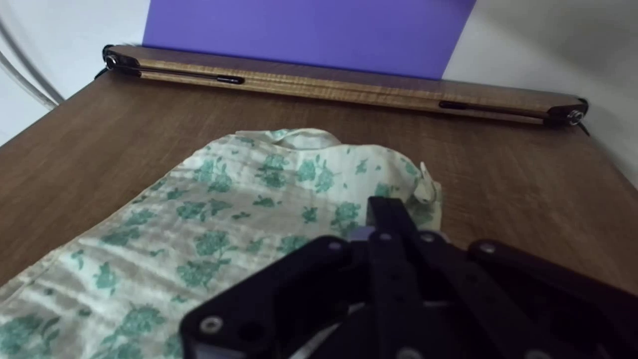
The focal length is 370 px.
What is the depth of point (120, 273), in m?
0.153
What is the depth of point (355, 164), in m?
0.188
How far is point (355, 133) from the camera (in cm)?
26.2
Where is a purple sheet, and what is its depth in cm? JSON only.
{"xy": [384, 36], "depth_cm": 31.5}
